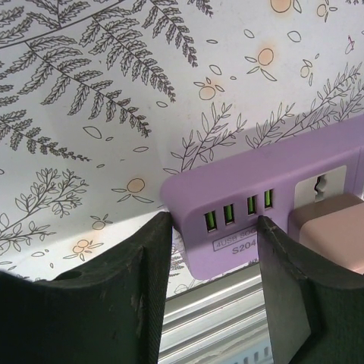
left/right shift for the purple socket block at 275,170	30 mm right
end effector approach offset of the purple socket block at 275,170	16 mm
